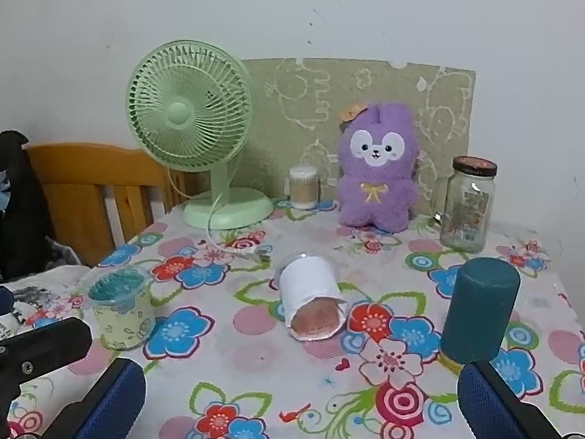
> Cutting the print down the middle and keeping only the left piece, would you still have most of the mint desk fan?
yes
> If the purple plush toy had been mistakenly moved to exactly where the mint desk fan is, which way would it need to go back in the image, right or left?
right
